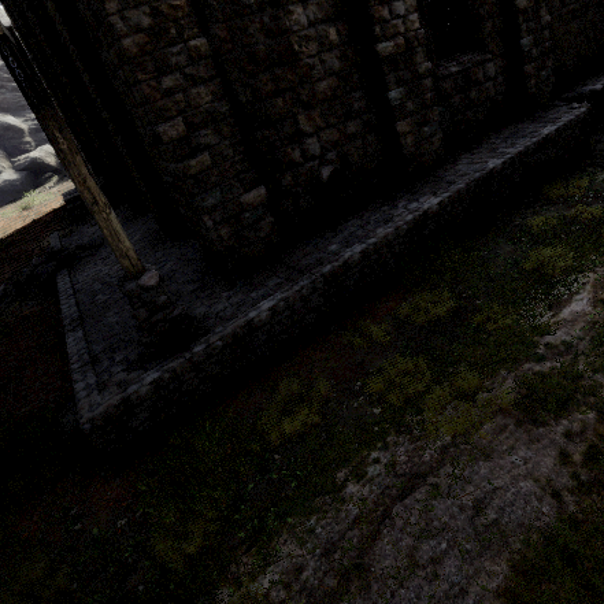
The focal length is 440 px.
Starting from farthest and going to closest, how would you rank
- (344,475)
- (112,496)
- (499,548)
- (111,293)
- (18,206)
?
(18,206) → (111,293) → (112,496) → (344,475) → (499,548)

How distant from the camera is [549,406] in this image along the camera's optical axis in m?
4.82

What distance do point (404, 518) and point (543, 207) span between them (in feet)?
23.9

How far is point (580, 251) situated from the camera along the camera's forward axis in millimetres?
7135

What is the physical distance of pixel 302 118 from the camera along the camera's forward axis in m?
8.38

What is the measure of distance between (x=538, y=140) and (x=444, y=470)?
26.4ft

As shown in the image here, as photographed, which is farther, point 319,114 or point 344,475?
point 319,114

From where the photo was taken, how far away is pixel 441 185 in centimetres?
917

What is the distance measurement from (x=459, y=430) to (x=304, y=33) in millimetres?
7357

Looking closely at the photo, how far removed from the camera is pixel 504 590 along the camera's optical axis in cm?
371

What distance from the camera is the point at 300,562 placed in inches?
174

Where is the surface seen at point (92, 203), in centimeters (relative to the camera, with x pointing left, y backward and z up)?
(295, -617, 142)

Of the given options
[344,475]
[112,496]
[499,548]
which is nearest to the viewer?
[499,548]

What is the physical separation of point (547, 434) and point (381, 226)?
4839mm

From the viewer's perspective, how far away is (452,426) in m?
4.93

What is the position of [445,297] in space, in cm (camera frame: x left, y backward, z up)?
(-233, -703, 10)

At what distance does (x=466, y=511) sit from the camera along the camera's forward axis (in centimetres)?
428

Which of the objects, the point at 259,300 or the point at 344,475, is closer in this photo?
the point at 344,475

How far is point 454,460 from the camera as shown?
4.73 m

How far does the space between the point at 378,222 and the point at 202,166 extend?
11.7ft

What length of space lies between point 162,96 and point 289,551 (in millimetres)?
6482

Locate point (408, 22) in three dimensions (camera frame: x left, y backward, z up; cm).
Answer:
(-226, -849, 590)

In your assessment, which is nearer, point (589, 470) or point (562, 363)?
point (589, 470)
